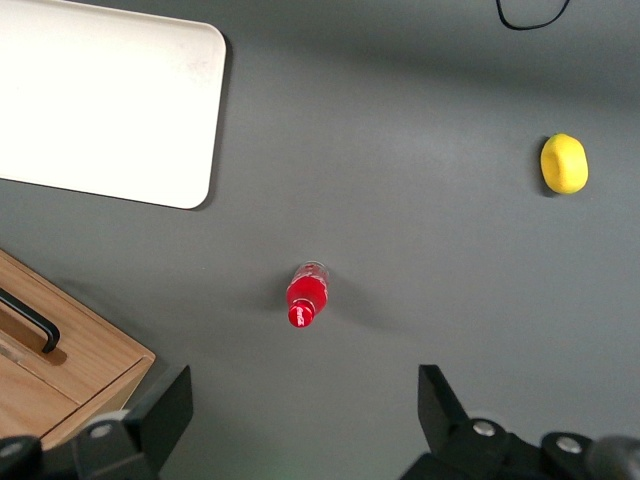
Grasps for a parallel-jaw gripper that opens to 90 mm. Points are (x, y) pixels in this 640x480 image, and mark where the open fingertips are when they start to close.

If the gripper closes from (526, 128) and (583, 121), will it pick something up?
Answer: No

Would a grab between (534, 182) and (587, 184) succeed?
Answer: Yes

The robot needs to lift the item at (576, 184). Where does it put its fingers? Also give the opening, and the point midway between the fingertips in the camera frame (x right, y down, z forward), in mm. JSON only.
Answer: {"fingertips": [[532, 171], [581, 130]], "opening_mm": 88, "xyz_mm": [334, -128, 551]}

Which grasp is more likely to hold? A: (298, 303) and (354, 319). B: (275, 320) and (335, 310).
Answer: B

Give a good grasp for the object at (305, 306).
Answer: [[280, 297], [328, 308]]

